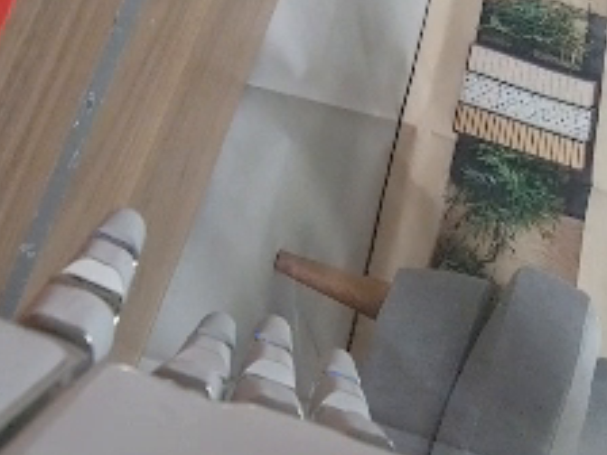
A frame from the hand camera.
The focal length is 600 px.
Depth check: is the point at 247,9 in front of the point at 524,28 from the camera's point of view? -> yep
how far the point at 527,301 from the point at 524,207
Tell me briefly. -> A string stretched from the point at 527,301 to the point at 524,207 would measure 0.079 m.
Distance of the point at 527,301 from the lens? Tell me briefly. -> The point at 527,301 is at a depth of 0.478 m.
